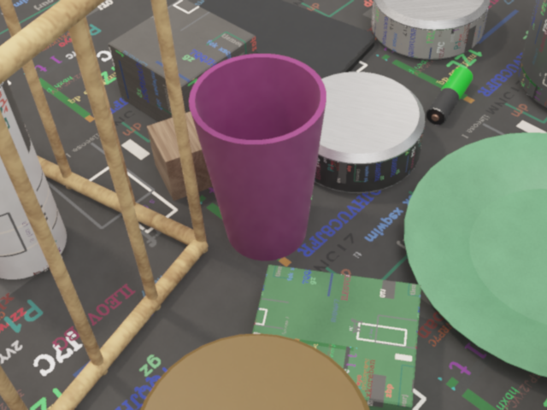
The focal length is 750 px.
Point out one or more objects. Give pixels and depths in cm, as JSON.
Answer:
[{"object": "phone", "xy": [297, 33], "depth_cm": 57.3}, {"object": "box", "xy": [349, 326], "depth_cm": 37.6}]

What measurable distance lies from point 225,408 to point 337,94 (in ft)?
0.94

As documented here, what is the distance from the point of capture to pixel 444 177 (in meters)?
0.46

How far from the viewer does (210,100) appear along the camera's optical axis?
399 mm

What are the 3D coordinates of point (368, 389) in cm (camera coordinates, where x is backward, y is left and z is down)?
(-35.4, -4.5, 8.7)

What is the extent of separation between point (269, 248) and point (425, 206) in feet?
0.32

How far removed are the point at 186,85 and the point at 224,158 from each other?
0.402 feet

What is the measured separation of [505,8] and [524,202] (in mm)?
211

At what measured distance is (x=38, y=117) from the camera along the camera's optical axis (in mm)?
533

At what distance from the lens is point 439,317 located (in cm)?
41.2

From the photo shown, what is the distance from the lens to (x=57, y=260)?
32.0 centimetres

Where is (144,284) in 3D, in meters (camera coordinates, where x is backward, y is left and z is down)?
(-0.402, 0.070, 0.043)

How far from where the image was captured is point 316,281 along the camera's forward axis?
39.5 cm

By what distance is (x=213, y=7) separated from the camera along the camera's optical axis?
60.1 cm

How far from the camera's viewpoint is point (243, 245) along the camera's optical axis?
1.425ft
